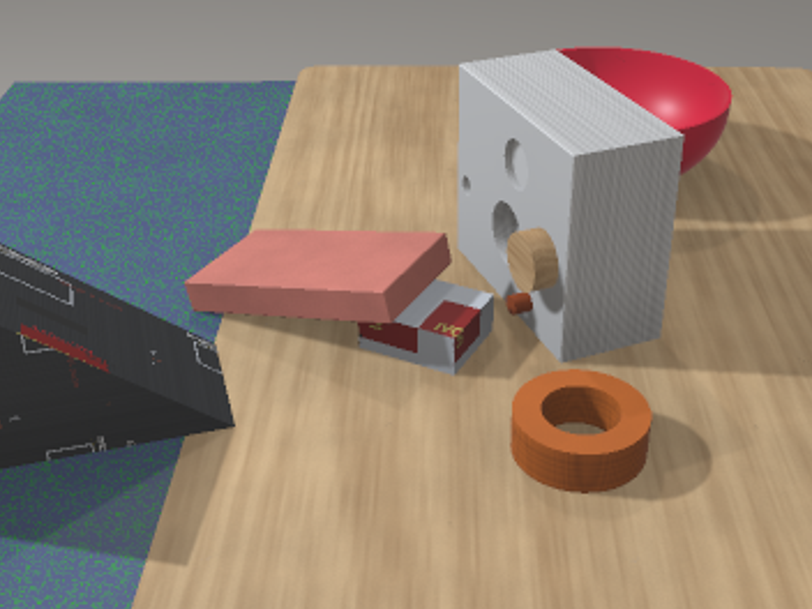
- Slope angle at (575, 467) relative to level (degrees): 90 degrees
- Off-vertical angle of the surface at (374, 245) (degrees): 77 degrees
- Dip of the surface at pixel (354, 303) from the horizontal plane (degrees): 89 degrees
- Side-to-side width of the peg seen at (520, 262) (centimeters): 3 centimeters
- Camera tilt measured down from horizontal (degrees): 32 degrees
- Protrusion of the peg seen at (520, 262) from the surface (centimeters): 1 centimeter
